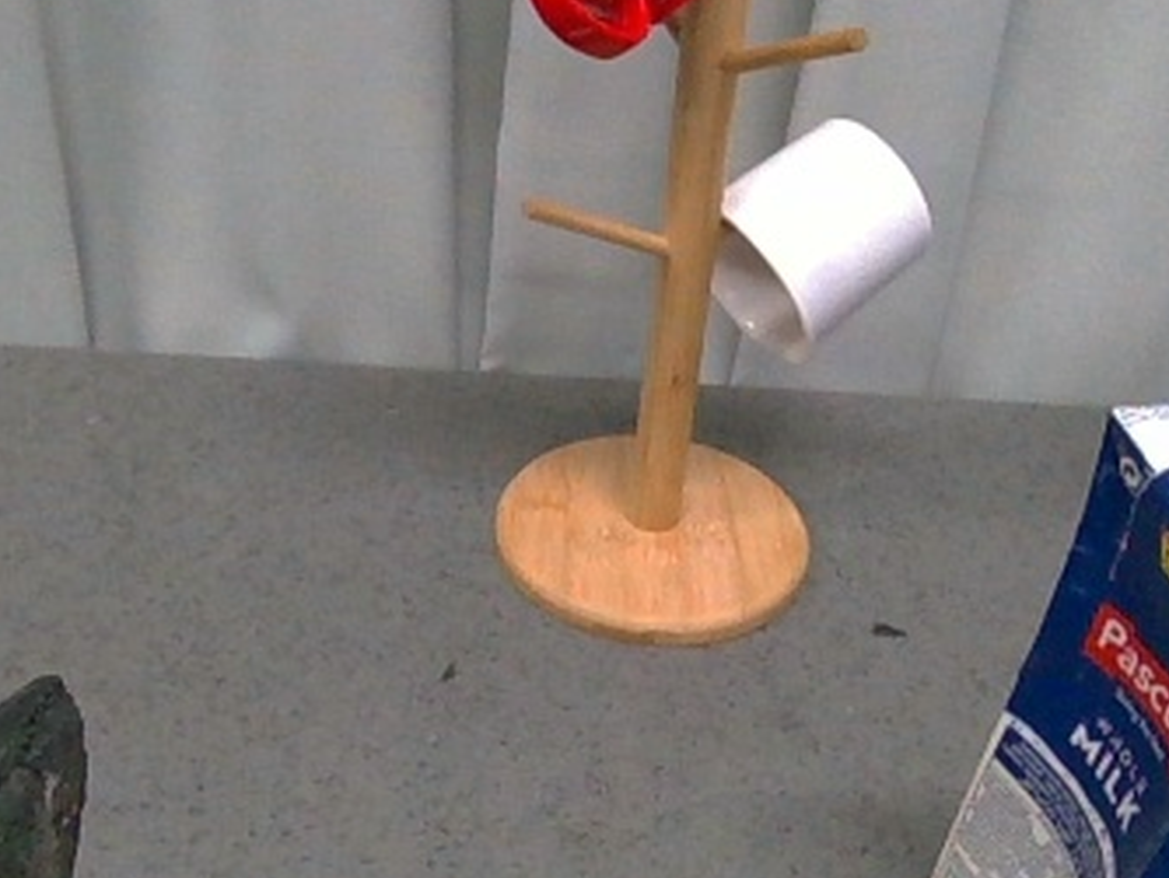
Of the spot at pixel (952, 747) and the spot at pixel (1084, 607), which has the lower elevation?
spot at pixel (952, 747)
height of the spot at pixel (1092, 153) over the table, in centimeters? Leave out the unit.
12.9
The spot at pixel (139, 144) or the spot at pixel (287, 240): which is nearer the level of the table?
spot at pixel (287, 240)
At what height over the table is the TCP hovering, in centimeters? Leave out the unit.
27.7
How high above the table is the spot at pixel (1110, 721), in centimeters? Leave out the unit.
13.1
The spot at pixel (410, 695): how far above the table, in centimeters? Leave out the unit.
0.0
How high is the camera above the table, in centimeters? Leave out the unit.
34.9
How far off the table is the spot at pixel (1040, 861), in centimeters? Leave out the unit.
8.3
